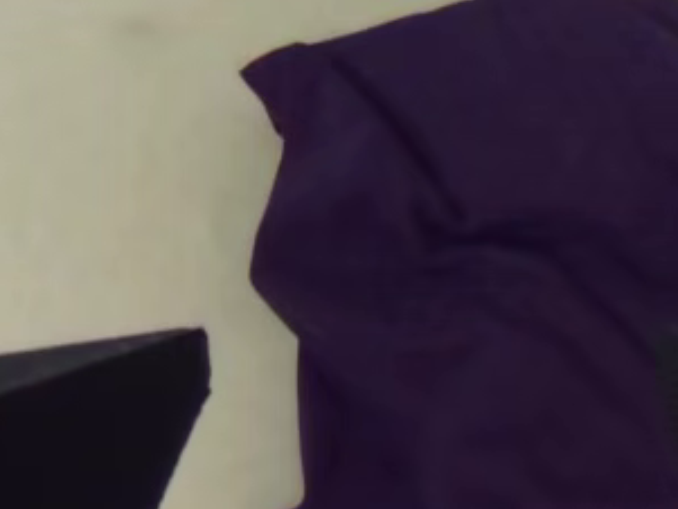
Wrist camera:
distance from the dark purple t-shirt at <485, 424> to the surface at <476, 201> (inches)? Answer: The Euclidean distance from the dark purple t-shirt at <485, 424> to the surface at <476, 201> measures 3.2 inches.
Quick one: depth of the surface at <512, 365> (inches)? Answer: The depth of the surface at <512, 365> is 9.6 inches.
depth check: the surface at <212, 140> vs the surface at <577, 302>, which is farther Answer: Given the surface at <212, 140> and the surface at <577, 302>, the farther one from the lens is the surface at <212, 140>.
